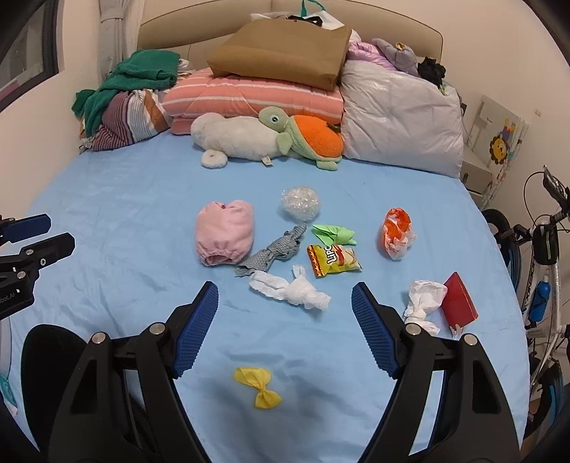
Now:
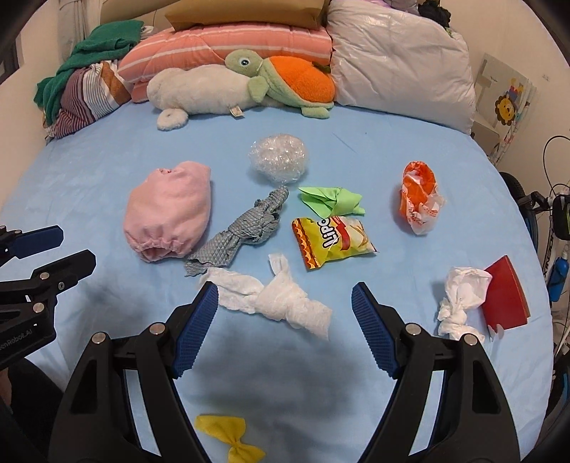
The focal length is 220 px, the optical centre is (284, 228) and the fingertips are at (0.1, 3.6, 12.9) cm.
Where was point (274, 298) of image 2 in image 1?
[295, 289]
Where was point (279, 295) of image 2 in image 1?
[299, 287]
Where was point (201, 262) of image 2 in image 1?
[248, 268]
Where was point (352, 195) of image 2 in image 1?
[348, 231]
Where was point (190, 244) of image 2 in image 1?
[242, 255]
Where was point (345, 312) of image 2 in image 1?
[339, 304]
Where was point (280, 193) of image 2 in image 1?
[301, 227]
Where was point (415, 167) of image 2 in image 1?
[394, 212]
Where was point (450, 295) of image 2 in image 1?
[412, 298]
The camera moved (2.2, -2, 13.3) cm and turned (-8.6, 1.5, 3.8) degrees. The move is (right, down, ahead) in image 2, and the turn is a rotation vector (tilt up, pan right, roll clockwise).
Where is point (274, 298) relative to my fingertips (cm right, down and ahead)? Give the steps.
Same point in image 1: (295, 289)
Lens distortion: small
Without the rotation = (295, 289) rotated by (8.6, -1.5, -3.8) degrees = (292, 254)
Parallax in y = 254 − 298 = -44 px
Pixels from centre = 254 − 228 = 26 px
Depth = (focal length × move down − pixels from centre × move ahead) / parallax = (220 × (-2) − 26 × 13.3) / (-44) = (-440 − 345.8) / (-44) = -785.8 / (-44) = 17.9 cm
Right of the camera ≈ -0.9 cm
Down from the camera ≈ 5.9 cm
From the fingertips = (right, down, depth) − fingertips = (-0.9, 5.9, 17.9) − (0.1, 3.6, 12.9) = (-1.0, 2.3, 5.0) cm
Between the fingers? no
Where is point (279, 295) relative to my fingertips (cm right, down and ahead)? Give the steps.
Same point in image 1: (299, 287)
Lens distortion: small
Without the rotation = (299, 287) rotated by (8.6, -1.5, -3.8) degrees = (296, 252)
Parallax in y = 252 − 295 = -43 px
Pixels from centre = 252 − 228 = 24 px
Depth = (focal length × move down − pixels from centre × move ahead) / parallax = (220 × (-2) − 24 × 13.3) / (-43) = (-440 − 319.2) / (-43) = -759.2 / (-43) = 17.7 cm
Right of the camera = (x − centre x) × depth / focal length = (279 − 284) × 17.7 / 220 = -0.4 cm
Down from the camera = (y − centre y) × depth / focal length = (295 − 228) × 17.7 / 220 = 5.4 cm
From the fingertips = (right, down, depth) − fingertips = (-0.4, 5.4, 17.7) − (0.1, 3.6, 12.9) = (-0.5, 1.8, 4.8) cm
Between the fingers? no
